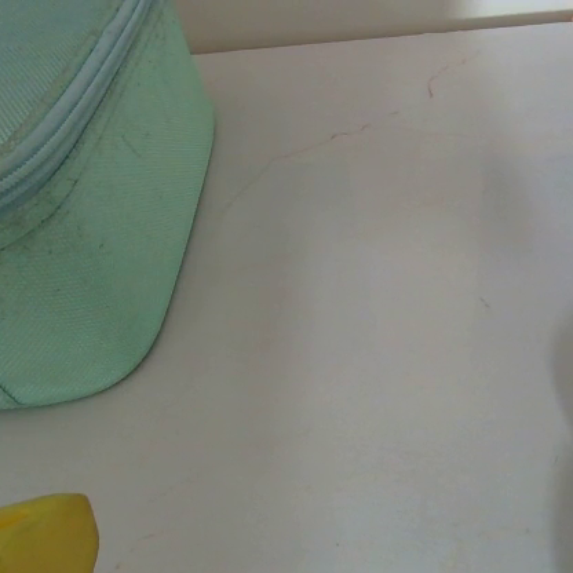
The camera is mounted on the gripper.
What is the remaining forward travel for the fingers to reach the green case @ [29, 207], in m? Still 0.09 metres.
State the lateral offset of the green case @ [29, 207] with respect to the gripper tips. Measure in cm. 10 centimetres left or so.
